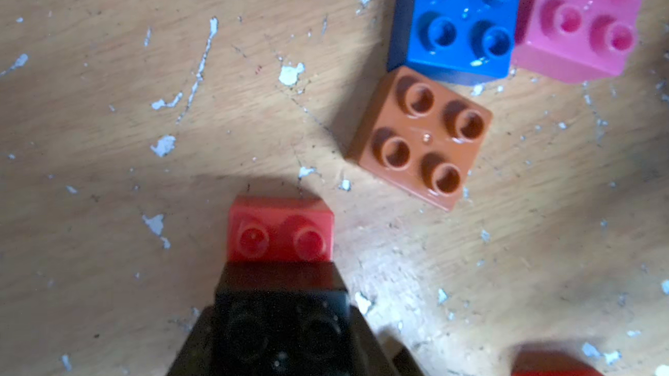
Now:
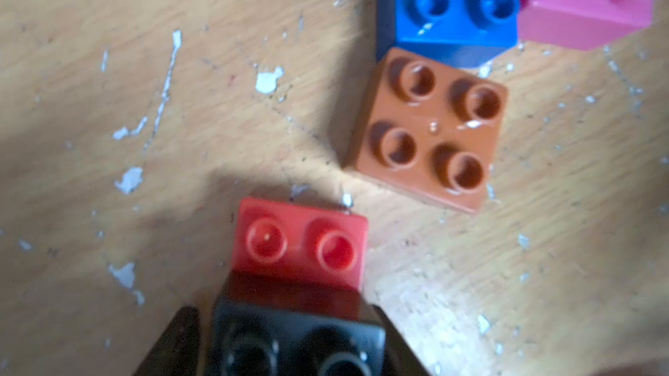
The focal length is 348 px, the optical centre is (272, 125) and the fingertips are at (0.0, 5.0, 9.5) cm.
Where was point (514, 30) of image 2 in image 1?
[506, 64]
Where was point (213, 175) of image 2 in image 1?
[235, 151]
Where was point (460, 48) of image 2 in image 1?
[460, 72]
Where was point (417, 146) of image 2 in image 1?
[410, 153]
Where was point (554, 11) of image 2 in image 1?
[544, 51]
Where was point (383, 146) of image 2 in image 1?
[383, 150]
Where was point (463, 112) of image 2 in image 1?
[453, 129]
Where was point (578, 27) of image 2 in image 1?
[562, 66]
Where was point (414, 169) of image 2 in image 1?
[405, 172]
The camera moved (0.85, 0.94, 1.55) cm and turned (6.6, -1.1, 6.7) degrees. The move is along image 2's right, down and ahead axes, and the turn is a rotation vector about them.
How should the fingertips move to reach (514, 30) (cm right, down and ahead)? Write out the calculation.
Match in image 1: (506, 64)
Lens distortion: small
Corrected for the turn = (506, 64) rotated by (-6.6, 1.1, -6.7) degrees = (505, 77)
Shift in y = 77 - 30 = 47 px
Pixels from centre = 77 - 125 = -48 px
Depth = (focal length * move down - pixels from centre * move ahead) / shift = (348 * 0.94 - (-48) * 1.55) / 47 = (327.12 - (-74.4)) / 47 = 401.52 / 47 = 8.5 cm
Right of the camera = (x - centre x) * depth / focal length = (514 - 272) * 8.5 / 348 = 5.9 cm
Down from the camera = (y - centre y) * depth / focal length = (30 - 125) * 8.5 / 348 = -2.3 cm
From the fingertips = (right, down, depth) - fingertips = (5.9, -2.3, 8.5) - (0.0, 5.0, 9.5) = (5.9, -7.3, -1.0) cm
If I closed now, would that point be between the fingertips? no
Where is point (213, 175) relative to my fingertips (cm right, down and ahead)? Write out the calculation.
Match in image 1: (235, 151)
Lens distortion: small
Corrected for the turn = (235, 151) rotated by (-6.6, 1.1, -6.7) degrees = (247, 196)
Shift in x = 247 - 213 = 34 px
Pixels from centre = 247 - 272 = -25 px
Depth = (focal length * move right - pixels from centre * move ahead) / shift = (348 * 0.85 - (-25) * 1.55) / 34 = (295.8 - (-38.75)) / 34 = 334.55 / 34 = 9.8 cm
Right of the camera = (x - centre x) * depth / focal length = (213 - 272) * 9.8 / 348 = -1.7 cm
Down from the camera = (y - centre y) * depth / focal length = (175 - 125) * 9.8 / 348 = 1.4 cm
From the fingertips = (right, down, depth) - fingertips = (-1.7, 1.4, 9.8) - (0.0, 5.0, 9.5) = (-1.7, -3.6, 0.3) cm
If I closed now, would that point be between the fingertips? no
